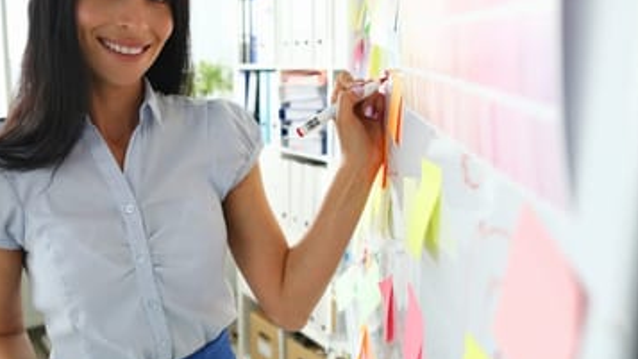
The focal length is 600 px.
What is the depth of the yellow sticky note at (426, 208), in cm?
55.6
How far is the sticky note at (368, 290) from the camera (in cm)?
88.7
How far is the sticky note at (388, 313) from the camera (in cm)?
74.7
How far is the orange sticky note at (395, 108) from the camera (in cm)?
74.6
